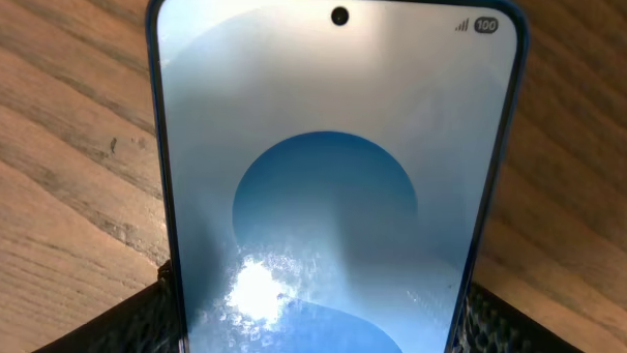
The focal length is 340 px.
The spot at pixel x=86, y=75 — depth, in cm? Close to 8 centimeters.
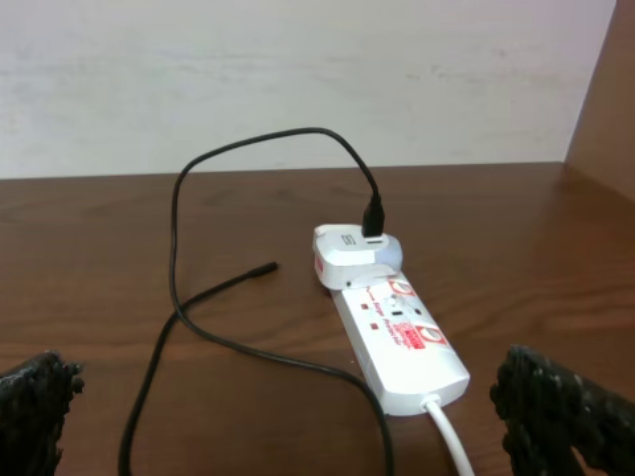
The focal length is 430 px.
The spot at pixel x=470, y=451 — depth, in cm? Close to 26 centimeters.
